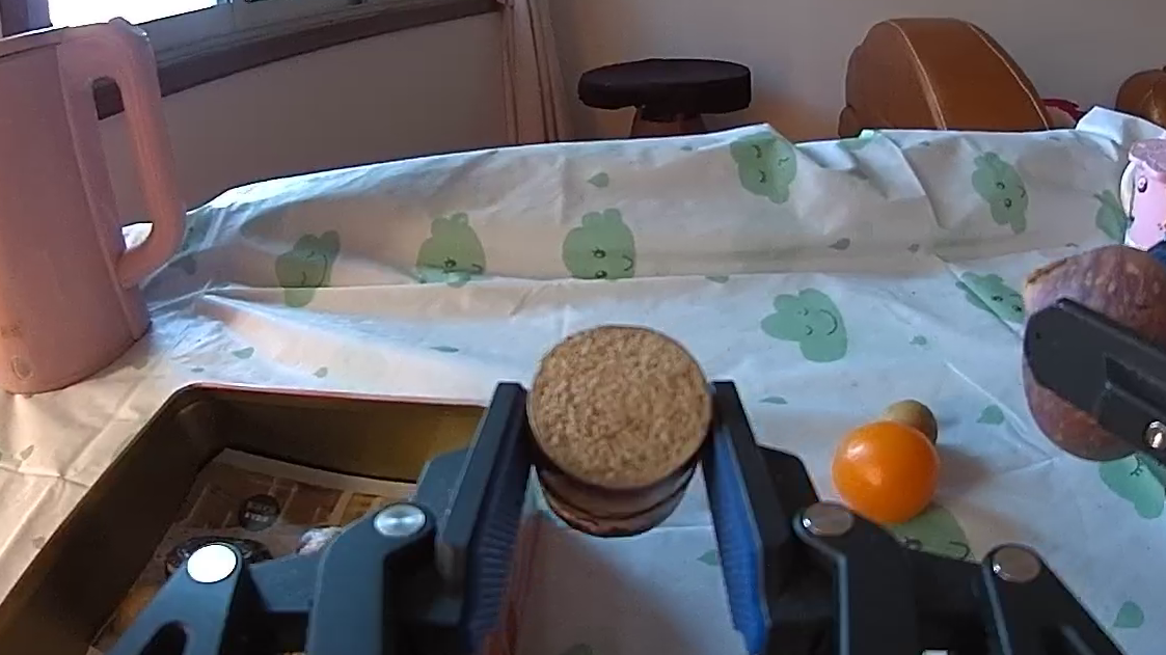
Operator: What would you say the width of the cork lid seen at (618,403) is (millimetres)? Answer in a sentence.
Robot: The cork lid seen at (618,403) is roughly 31 millimeters across.
